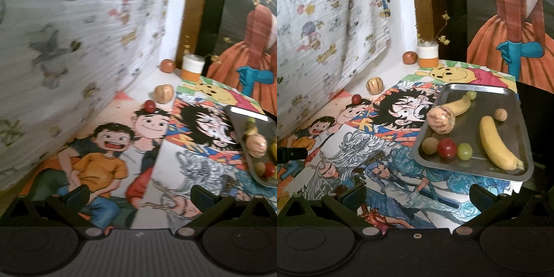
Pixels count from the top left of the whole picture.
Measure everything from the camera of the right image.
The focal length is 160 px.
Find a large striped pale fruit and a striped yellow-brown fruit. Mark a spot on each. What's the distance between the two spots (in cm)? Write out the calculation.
Large striped pale fruit: pixel (441, 120), depth ≈ 27.0 cm
Striped yellow-brown fruit: pixel (375, 85), depth ≈ 41.7 cm
Difference in the image plane ≈ 20.5 cm
Depth difference = 41.7 − 27.0 = 14.7 cm
Total distance = √(difference in the image plane² + depth difference²) = √(20.5² + 14.7²) = 25.2 cm
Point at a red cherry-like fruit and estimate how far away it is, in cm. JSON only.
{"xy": [356, 99], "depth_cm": 40.6}
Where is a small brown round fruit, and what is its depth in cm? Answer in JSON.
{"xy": [500, 114], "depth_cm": 29.3}
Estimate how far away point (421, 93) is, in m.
0.430
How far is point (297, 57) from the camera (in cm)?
25.2
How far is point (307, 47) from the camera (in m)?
0.264
